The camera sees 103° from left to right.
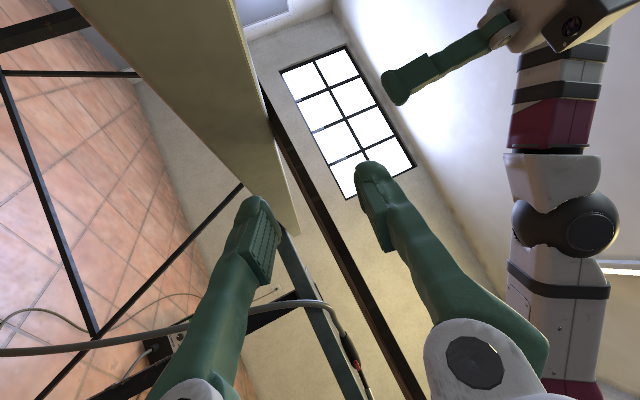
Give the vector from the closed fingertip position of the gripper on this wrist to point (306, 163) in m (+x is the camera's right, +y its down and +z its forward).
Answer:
(-0.149, -0.411, 2.727)

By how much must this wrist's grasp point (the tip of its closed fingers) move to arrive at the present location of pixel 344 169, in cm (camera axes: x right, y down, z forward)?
(28.5, -35.4, 280.8)

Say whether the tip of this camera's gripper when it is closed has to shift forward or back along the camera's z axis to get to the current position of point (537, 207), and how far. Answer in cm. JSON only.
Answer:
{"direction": "forward", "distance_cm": 13.1}

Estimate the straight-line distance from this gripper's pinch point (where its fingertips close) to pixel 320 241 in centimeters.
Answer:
259.7

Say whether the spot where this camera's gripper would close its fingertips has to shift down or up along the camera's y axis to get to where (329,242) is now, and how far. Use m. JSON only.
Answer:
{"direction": "down", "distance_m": 0.020}

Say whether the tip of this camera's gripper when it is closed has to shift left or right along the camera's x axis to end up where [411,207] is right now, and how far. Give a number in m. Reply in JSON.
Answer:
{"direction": "right", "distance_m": 0.036}

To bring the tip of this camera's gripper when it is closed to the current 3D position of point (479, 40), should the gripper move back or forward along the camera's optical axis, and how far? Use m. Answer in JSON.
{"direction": "forward", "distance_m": 0.067}

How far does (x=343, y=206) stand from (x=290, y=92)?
152.3cm

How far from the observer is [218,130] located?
130mm

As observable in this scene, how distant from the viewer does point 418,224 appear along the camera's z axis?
0.09 metres

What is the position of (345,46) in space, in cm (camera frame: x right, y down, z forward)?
(32.3, -194.7, 324.0)

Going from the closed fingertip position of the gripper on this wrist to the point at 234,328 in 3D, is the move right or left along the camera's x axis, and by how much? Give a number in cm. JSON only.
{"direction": "left", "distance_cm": 2.6}

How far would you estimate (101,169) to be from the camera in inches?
66.48

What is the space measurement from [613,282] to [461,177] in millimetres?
1209

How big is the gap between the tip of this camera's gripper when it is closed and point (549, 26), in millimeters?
205

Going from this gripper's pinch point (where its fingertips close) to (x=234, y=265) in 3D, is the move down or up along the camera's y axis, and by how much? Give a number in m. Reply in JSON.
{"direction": "down", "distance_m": 0.023}

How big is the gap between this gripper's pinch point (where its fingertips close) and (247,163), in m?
0.07

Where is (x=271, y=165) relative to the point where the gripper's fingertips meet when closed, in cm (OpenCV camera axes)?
(-3.7, -3.0, 7.0)

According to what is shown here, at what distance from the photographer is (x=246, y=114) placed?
0.420ft

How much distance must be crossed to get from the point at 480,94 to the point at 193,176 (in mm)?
2747
